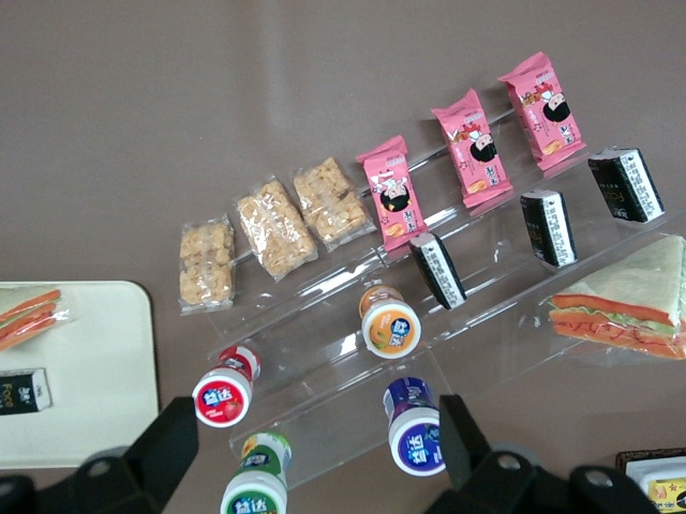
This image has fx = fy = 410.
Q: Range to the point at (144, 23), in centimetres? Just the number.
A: 50.1
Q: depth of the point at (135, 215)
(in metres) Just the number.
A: 0.535
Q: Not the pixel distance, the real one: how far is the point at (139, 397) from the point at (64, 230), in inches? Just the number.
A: 9.7
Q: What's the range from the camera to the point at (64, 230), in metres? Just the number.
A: 0.536
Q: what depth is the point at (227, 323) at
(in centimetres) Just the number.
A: 55.9
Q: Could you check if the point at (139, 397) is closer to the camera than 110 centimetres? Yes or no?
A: yes
